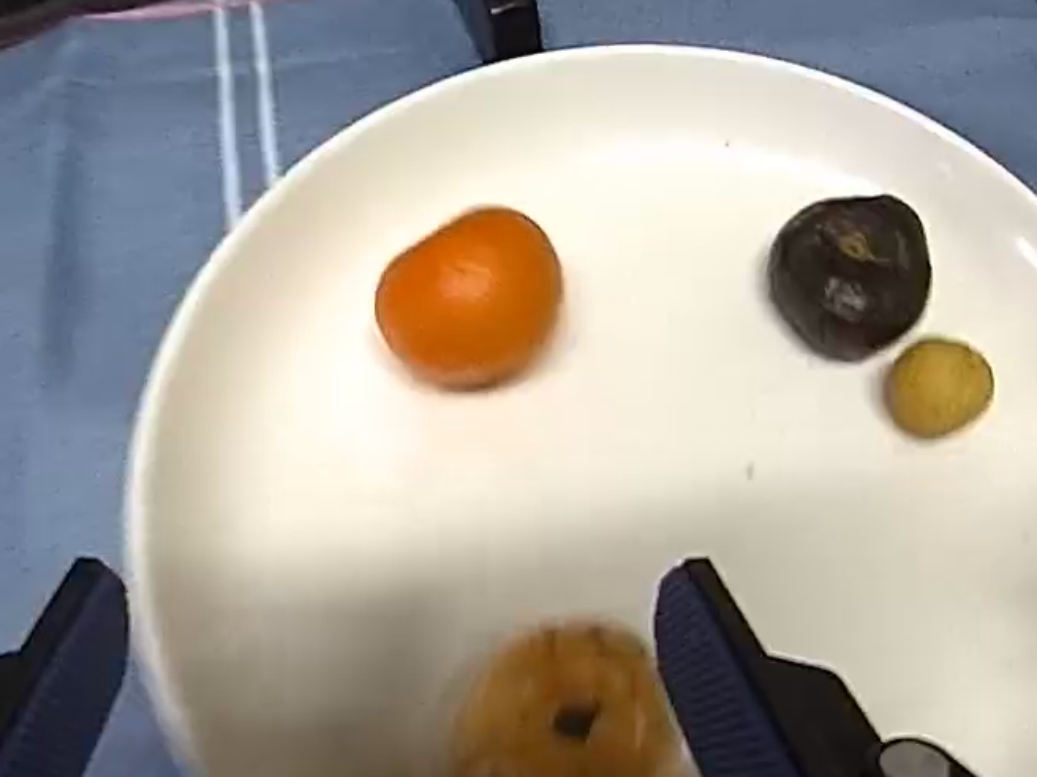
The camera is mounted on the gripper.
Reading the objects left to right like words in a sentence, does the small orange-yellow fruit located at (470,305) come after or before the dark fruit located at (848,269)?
before
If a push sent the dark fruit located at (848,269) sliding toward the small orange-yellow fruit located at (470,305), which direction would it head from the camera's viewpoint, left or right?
left
